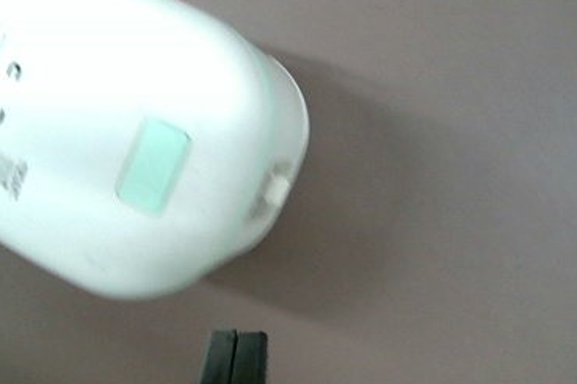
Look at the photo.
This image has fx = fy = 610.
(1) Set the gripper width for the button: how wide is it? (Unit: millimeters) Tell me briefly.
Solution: 27 mm
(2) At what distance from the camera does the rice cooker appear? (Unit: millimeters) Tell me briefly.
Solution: It's about 299 mm away.
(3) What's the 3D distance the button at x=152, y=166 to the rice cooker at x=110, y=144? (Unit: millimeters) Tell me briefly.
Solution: 24 mm
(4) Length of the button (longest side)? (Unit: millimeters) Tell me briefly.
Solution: Around 46 mm long.
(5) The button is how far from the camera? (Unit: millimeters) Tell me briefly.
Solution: Depth: 296 mm.
